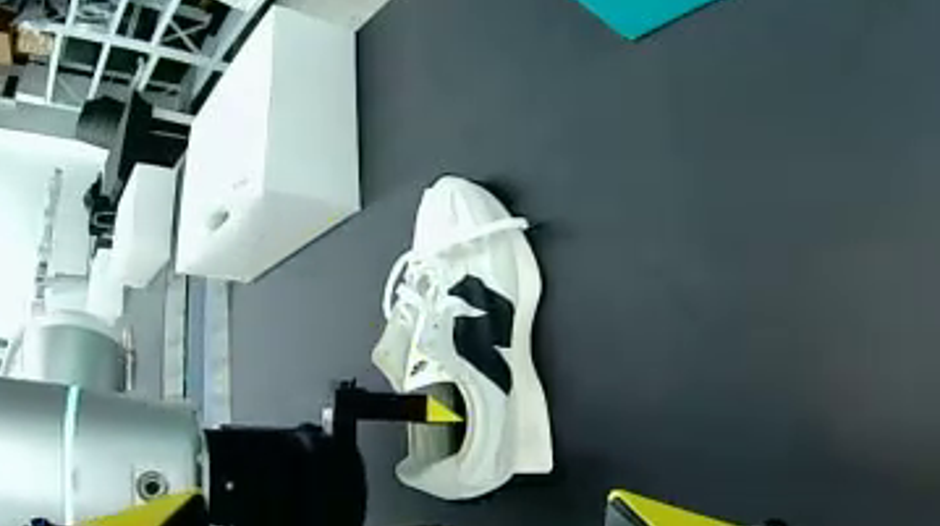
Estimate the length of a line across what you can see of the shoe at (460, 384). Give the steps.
Actual span ≈ 27.9 cm
Edge pixels: (447, 178), (468, 497)
Span in pixels = √((468 - 447)² + (497 - 178)²) = 320 px
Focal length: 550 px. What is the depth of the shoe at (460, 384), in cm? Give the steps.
Depth = focal length × actual span / span in pixels = 550 × 27.9 / 320 = 48.0 cm
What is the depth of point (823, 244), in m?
0.278
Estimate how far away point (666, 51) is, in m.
0.377
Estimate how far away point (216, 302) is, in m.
1.126
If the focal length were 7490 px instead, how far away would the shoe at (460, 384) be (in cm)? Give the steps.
Depth = focal length × actual span / span in pixels = 7490 × 27.9 / 320 = 653.0 cm
